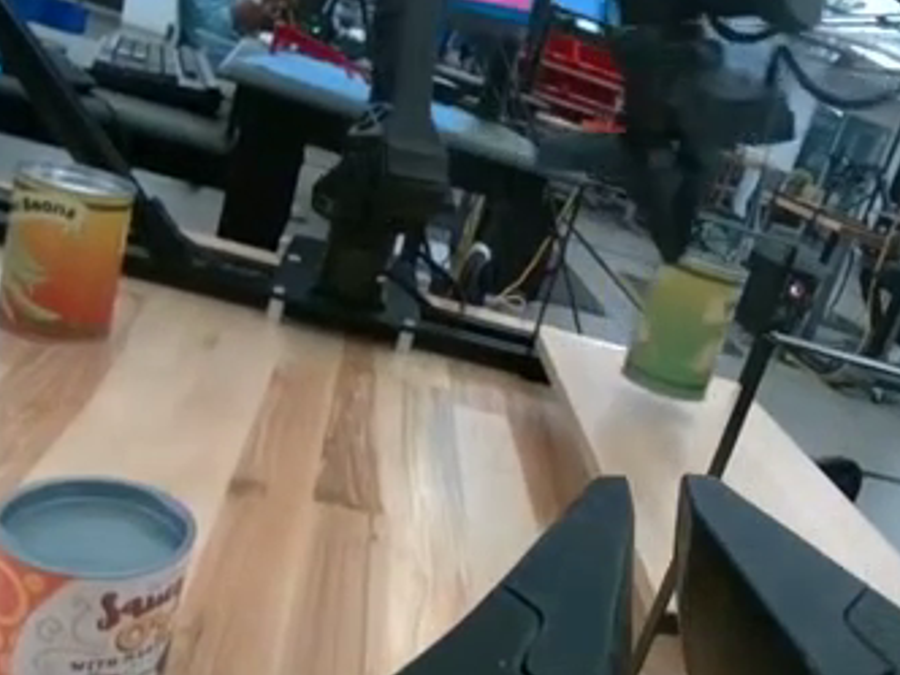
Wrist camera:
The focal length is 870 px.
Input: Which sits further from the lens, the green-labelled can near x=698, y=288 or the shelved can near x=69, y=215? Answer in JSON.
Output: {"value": "green-labelled can"}
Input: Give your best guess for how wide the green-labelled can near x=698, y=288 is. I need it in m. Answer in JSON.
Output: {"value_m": 0.063}
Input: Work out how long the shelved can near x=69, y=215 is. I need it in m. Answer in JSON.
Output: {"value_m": 0.116}
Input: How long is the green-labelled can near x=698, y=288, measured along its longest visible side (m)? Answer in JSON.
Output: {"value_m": 0.111}
